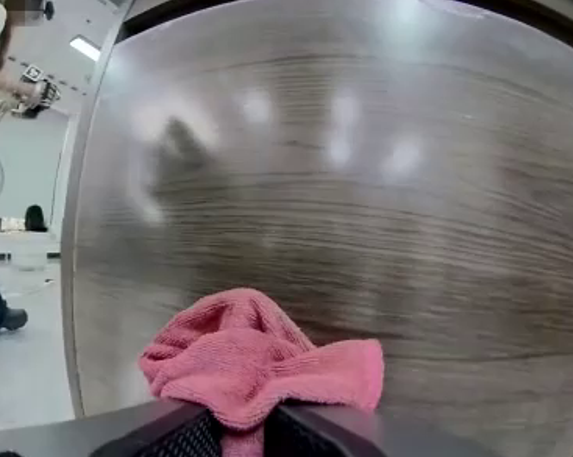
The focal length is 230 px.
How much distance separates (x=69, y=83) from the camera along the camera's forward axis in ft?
8.454

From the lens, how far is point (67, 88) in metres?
2.655

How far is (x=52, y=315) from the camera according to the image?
0.863 meters

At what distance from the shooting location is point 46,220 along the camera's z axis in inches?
105.48
